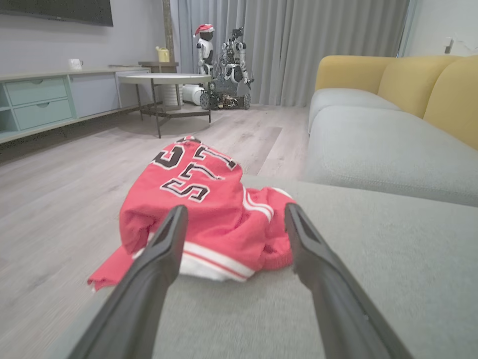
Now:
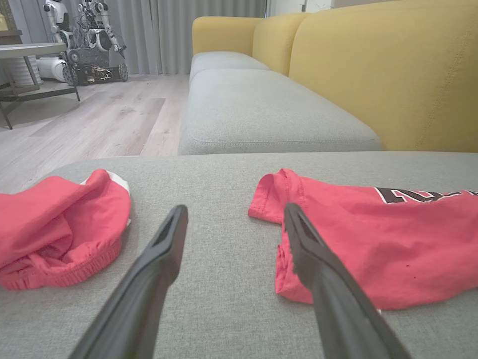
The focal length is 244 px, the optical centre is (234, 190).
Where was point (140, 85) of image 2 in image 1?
[259, 114]
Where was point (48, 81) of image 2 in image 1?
[187, 103]
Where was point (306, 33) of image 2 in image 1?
[455, 77]
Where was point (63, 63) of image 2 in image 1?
[201, 90]
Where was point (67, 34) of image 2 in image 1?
[209, 67]
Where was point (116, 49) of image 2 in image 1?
[246, 81]
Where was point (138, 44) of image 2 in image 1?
[264, 78]
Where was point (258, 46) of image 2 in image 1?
[388, 85]
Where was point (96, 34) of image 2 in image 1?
[232, 68]
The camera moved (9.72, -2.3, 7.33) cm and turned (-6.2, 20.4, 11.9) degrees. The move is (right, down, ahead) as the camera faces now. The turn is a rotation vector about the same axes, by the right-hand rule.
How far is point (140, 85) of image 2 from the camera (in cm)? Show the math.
Match in image 1: (259, 114)
Lens distortion: small
Corrected for the turn = (259, 114) rotated by (6.2, -20.4, -11.9) degrees = (149, 86)
Shift in x = 149 − 140 = 9 px, too small to triangulate
Depth ≈ 277.0 cm
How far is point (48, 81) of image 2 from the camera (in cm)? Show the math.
Match in image 1: (187, 103)
Lens distortion: too large to triangulate
Depth ≈ 284.0 cm
